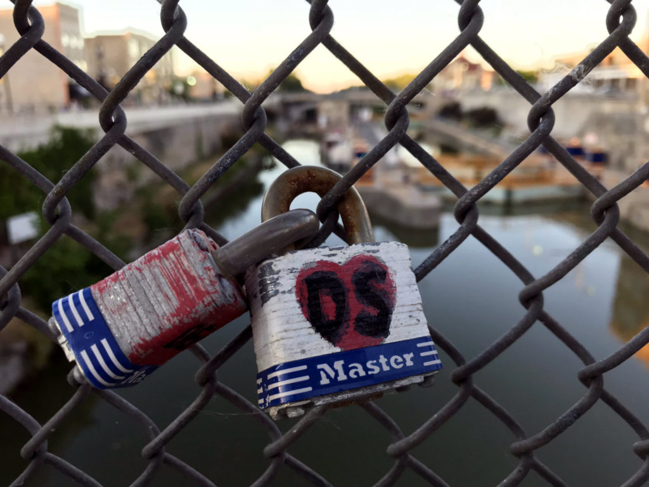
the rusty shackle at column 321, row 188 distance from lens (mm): 194
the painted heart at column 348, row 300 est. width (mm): 23
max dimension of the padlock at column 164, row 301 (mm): 63
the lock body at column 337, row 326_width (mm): 39
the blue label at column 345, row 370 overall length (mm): 41
